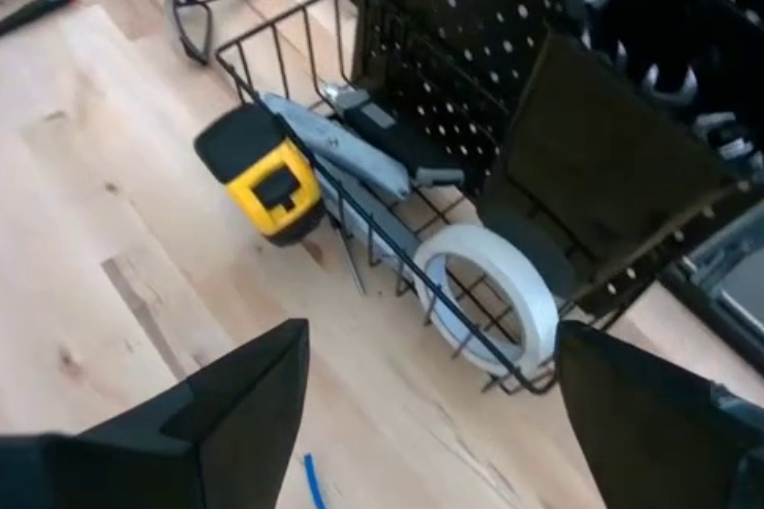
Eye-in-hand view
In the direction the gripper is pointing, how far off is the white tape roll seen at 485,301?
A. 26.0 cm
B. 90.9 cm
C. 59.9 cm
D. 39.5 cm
A. 26.0 cm
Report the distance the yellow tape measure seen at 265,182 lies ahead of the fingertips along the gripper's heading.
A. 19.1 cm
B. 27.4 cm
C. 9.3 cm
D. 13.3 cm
A. 19.1 cm
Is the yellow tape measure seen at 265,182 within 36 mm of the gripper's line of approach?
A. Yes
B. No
B. No
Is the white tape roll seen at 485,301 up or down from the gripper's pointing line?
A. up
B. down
B. down
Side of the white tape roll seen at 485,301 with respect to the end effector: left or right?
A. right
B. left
A. right
